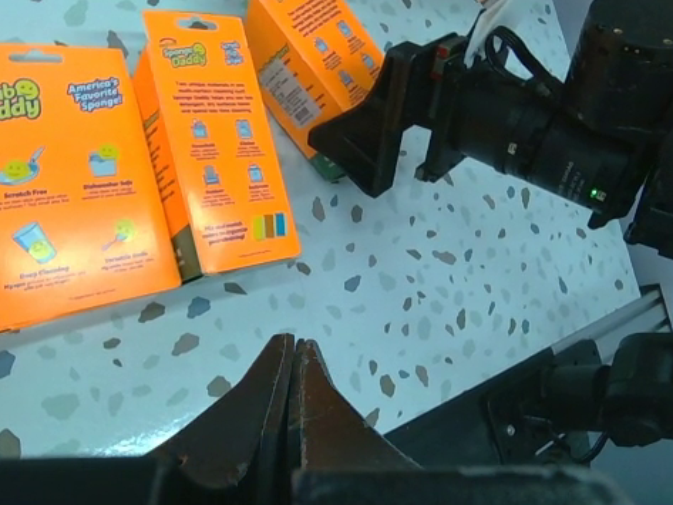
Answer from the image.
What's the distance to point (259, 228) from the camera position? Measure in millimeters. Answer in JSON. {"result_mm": 337}
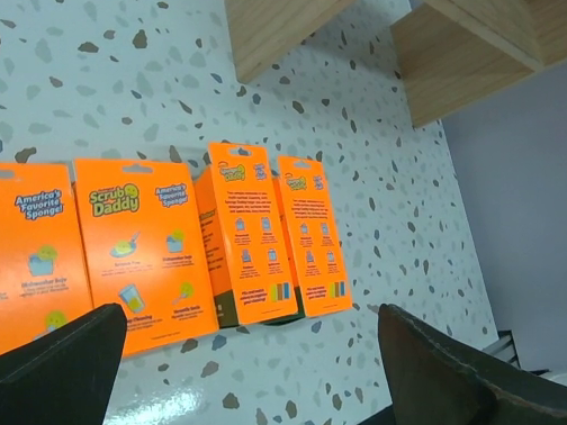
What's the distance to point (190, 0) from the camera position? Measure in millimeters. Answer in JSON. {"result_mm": 509}
